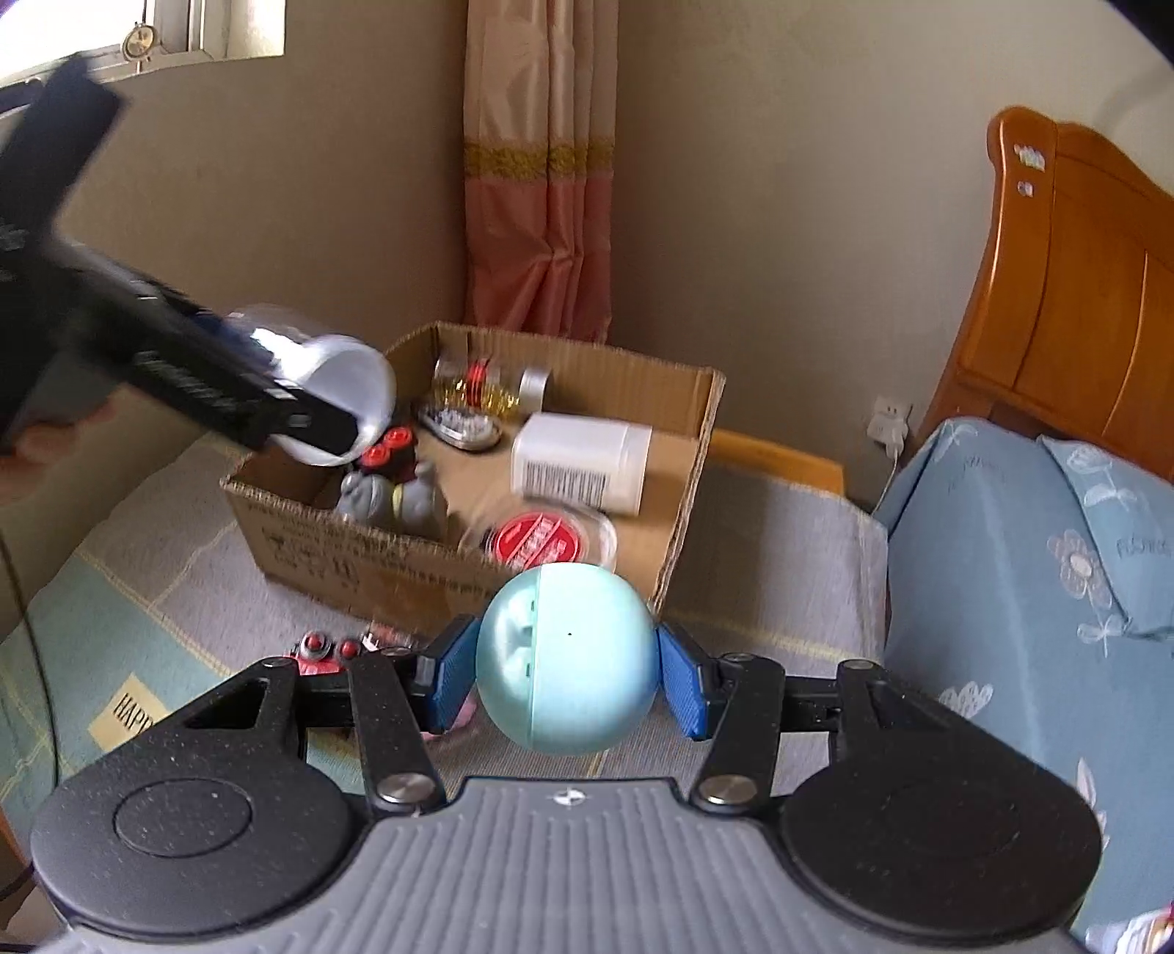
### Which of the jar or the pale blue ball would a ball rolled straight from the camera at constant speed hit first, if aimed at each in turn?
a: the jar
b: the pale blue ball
b

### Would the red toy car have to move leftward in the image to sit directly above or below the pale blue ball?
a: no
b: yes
a

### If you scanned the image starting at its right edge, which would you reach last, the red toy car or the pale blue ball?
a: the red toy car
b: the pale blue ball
a

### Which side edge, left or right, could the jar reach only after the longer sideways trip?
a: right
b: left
a

